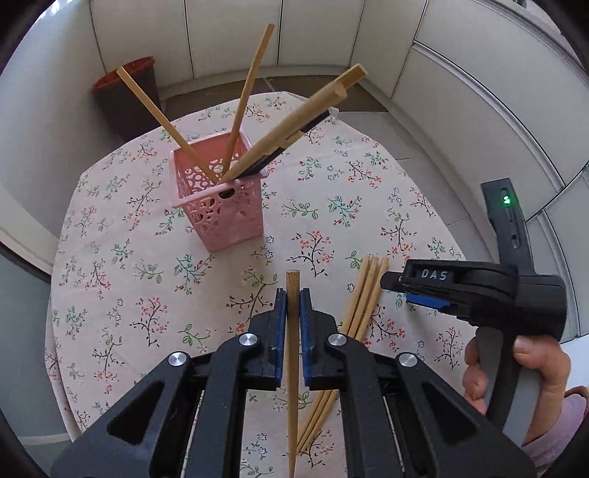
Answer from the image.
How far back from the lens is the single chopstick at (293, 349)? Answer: 12.5 centimetres
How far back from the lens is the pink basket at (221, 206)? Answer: 18.5 centimetres
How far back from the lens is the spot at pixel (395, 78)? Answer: 72.0 centimetres
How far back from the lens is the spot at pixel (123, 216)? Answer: 25.5 centimetres
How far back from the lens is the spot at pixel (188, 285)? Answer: 22.7 centimetres
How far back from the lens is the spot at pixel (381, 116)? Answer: 86.7 centimetres
